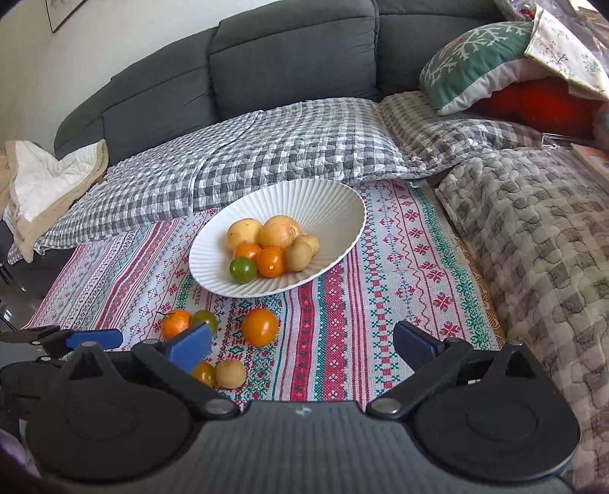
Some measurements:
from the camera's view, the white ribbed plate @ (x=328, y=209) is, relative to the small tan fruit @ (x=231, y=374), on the right.
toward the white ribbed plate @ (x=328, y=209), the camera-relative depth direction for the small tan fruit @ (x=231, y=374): farther
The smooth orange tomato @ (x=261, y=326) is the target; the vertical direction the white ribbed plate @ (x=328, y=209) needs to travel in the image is down.
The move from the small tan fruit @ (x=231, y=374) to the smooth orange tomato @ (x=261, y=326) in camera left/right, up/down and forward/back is 0.022m to the right, 0.035m up and 0.030m forward.
